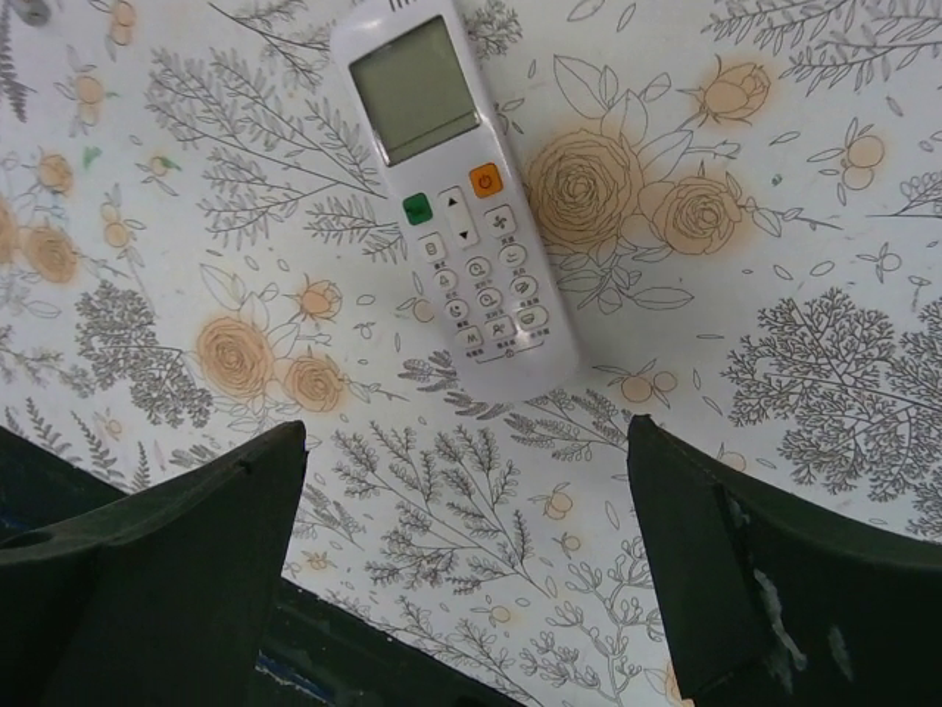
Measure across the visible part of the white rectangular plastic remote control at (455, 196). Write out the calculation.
Real size: about 4.1 cm
Edge pixels: (405, 216), (517, 173)
Size in the image = sqrt((517 - 405)^2 + (216 - 173)^2) = 120 px
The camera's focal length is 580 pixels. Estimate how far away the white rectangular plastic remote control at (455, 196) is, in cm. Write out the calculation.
Distance from the camera = focal length * real size / size in the image = 580 * 4.1 / 120 = 19.8 cm
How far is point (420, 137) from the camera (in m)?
0.194
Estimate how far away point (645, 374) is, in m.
0.220
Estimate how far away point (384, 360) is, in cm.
24.7
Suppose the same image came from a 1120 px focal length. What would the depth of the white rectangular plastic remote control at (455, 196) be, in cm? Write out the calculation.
Distance from the camera = focal length * real size / size in the image = 1120 * 4.1 / 120 = 38.3 cm
